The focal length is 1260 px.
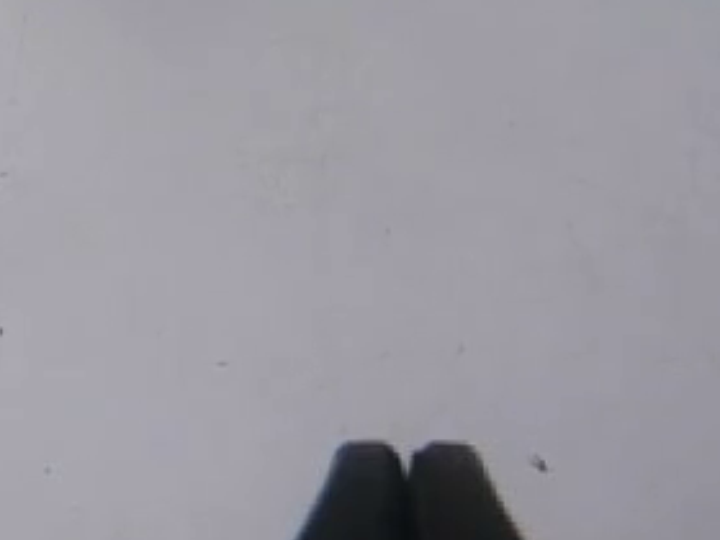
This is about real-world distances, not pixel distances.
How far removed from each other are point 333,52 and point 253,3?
4.3 cm

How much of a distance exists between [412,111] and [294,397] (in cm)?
9.8

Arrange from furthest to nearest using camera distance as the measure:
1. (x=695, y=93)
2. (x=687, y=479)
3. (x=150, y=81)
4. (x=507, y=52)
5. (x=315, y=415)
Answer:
(x=150, y=81), (x=507, y=52), (x=695, y=93), (x=315, y=415), (x=687, y=479)

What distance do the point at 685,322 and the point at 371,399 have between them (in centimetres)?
7.2

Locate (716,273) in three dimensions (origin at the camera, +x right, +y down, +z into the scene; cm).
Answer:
(8.2, 0.1, 28.9)

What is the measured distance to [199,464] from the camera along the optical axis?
28.8 centimetres

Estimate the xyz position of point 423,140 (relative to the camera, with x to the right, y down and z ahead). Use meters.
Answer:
(0.017, -0.035, 0.342)

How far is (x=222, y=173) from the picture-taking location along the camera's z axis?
352 mm

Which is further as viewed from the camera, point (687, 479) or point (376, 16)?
point (376, 16)

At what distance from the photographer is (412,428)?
28.1 cm

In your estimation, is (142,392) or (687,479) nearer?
(687,479)

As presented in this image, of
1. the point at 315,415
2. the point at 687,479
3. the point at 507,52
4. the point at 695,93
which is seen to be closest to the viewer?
the point at 687,479

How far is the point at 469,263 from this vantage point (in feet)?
1.013

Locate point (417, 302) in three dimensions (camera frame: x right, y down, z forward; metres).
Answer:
(0.014, 0.008, 0.304)

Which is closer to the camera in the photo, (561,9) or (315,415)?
(315,415)

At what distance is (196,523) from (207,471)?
0.49 inches

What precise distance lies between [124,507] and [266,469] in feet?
0.106

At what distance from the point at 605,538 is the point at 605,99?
0.131 meters

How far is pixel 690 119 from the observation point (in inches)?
12.76

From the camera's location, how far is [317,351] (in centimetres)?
30.2

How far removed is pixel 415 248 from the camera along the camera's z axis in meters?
0.316

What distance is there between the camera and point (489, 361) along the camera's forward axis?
0.288 meters

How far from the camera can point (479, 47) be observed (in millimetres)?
364
